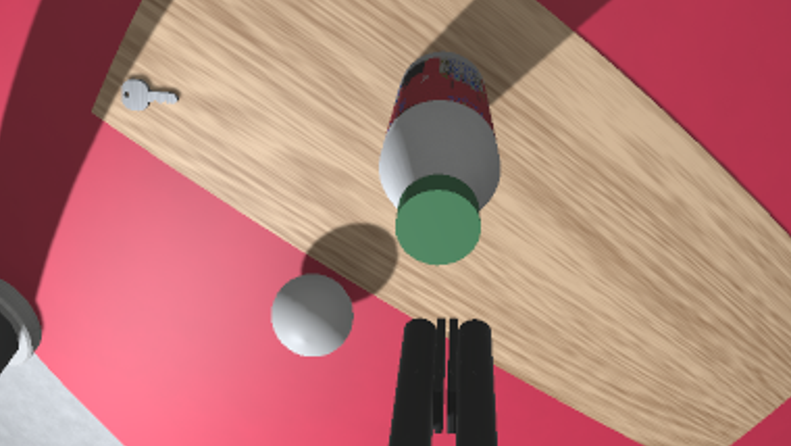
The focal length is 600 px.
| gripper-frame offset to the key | 20.4 centimeters left, 0.2 centimeters up, 23.2 centimeters forward |
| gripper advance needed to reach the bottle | 9.9 centimeters |
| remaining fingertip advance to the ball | 19.2 centimeters |
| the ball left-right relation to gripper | left |
